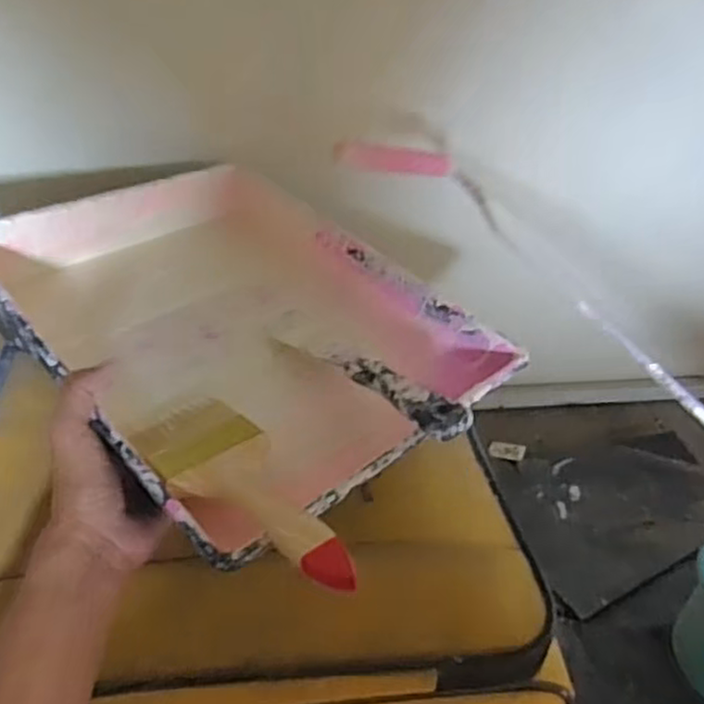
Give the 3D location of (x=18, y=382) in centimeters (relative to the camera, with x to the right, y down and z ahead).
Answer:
(-25.6, 2.3, 51.9)

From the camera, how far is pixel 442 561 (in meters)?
0.47

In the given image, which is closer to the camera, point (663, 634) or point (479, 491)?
point (479, 491)

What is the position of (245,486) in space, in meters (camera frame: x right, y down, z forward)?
(-0.060, 0.074, 0.389)

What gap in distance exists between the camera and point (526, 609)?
18.38 inches

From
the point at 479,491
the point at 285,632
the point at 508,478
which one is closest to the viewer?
the point at 285,632

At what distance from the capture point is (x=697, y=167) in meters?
0.86

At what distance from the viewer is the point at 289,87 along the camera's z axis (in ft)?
2.43

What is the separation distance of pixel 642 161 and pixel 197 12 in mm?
551

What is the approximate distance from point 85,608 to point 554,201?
735 millimetres

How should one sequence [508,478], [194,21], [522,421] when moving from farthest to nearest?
[522,421] > [508,478] > [194,21]

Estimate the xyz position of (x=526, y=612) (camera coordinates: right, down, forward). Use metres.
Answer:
(0.110, 0.166, 0.466)

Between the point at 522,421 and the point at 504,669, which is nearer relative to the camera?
the point at 504,669

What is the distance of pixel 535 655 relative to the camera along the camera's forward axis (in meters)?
0.47

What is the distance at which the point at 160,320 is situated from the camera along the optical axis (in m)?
0.54

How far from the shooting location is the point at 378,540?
470 mm

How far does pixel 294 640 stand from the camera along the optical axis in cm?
43.2

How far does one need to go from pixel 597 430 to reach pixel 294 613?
660 millimetres

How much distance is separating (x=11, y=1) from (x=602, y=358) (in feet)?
2.72

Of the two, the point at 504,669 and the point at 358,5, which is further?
the point at 358,5

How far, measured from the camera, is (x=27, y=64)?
671mm

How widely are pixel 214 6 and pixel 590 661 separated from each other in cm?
75.8

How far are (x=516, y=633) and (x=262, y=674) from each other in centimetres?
16.0
